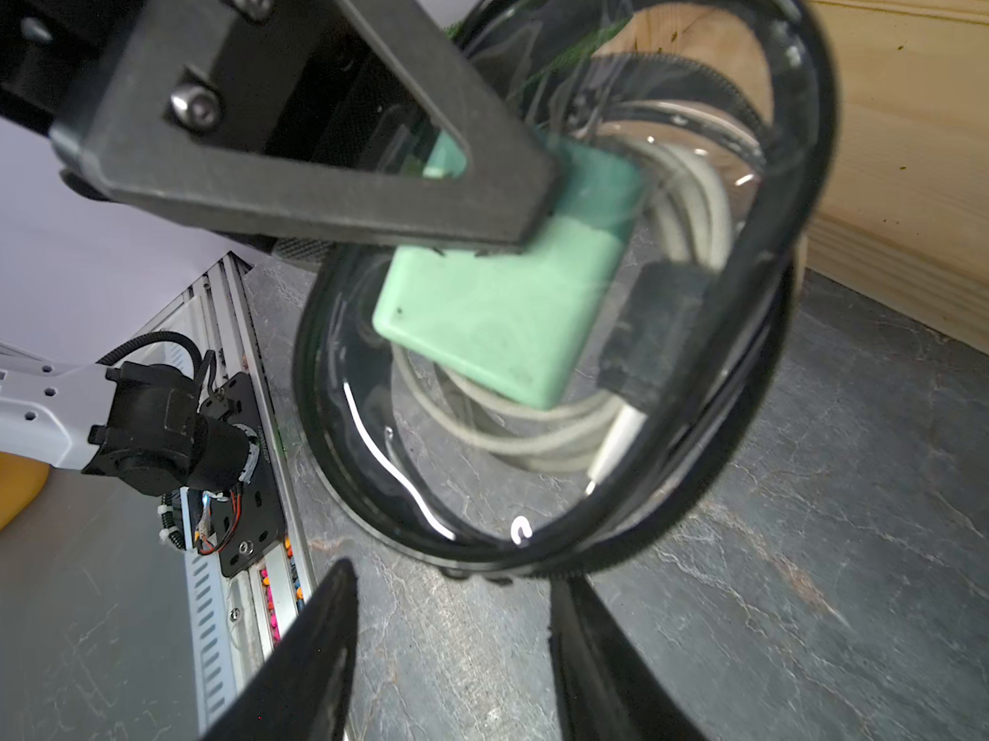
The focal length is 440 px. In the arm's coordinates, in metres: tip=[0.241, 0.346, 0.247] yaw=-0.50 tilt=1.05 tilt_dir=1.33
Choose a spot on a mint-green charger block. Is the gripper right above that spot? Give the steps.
Mint-green charger block: pixel (495, 316)
Where the gripper would land: (450, 588)
Gap right in the image ≈ 0.024 m
Gap up in the image ≈ 0.040 m
Image right, in the arm's axes = (cos(yaw), sin(yaw)) = (cos(-0.50), sin(-0.50)) = (0.878, -0.479)
Image up, in the arm's axes = (-sin(yaw), cos(yaw)) = (0.479, 0.878)
Move = gap right × image right + gap up × image up = 0.024 × (0.878, -0.479) + 0.040 × (0.479, 0.878) = (0.040, 0.024) m
Goal = tip + move = (0.241, 0.346) + (0.040, 0.024) = (0.281, 0.370) m
Length of the move = √(0.040² + 0.024²) = 0.047 m
Lined up (within 0.02 m)? 0.047 ≥ 0.02, so no
